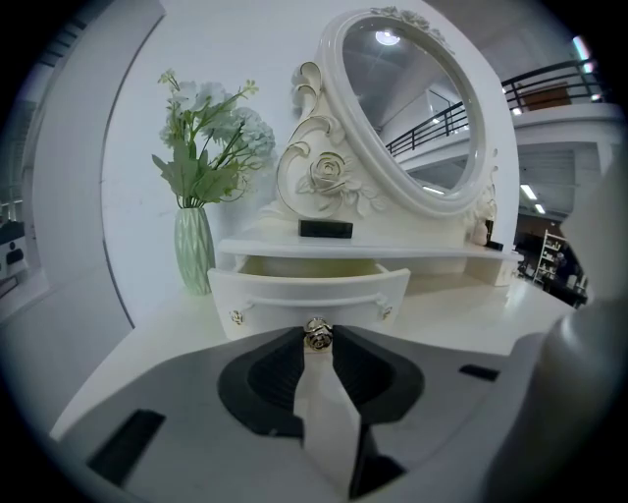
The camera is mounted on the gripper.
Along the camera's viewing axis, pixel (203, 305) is 16.9 centimeters out.
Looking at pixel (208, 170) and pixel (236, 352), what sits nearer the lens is pixel (236, 352).
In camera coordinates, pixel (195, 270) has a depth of 16.7 centimeters.
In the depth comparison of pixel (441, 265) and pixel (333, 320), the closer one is pixel (333, 320).
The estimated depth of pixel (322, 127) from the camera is 20.7 centimeters.
